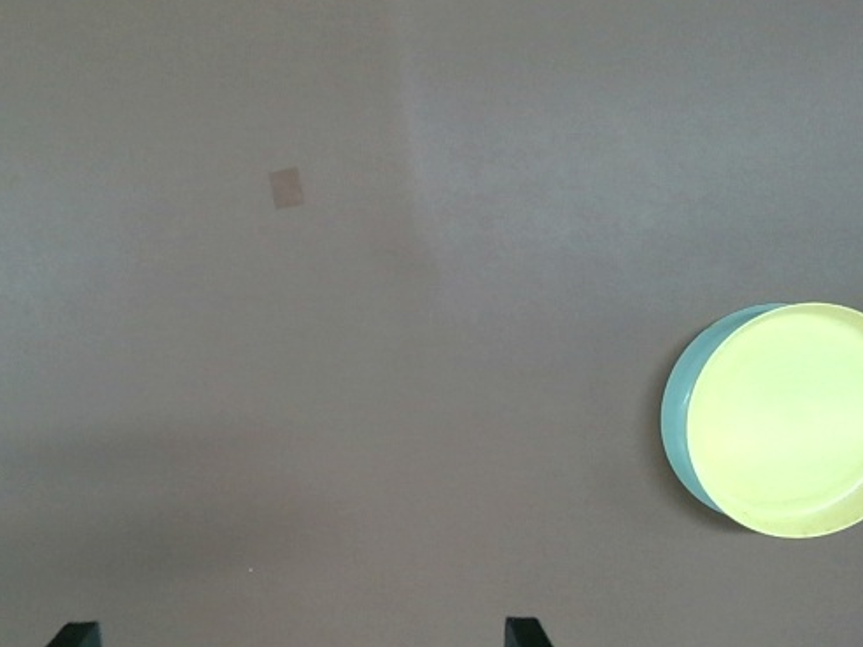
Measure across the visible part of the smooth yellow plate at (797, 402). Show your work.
Actual span ≈ 18.8 cm
Opposite edges: (795, 304), (795, 537)
Apparent span = 537 − 304 = 233 px
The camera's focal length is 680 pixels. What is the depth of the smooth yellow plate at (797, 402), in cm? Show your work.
Distance from the camera = focal length × actual span ÷ apparent span = 680 × 18.8 ÷ 233 = 54.9 cm
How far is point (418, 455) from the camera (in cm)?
56.3
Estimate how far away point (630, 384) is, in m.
0.56
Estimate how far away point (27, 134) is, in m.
0.54
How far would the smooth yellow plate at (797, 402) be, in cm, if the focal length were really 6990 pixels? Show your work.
Distance from the camera = focal length × actual span ÷ apparent span = 6990 × 18.8 ÷ 233 = 564.0 cm
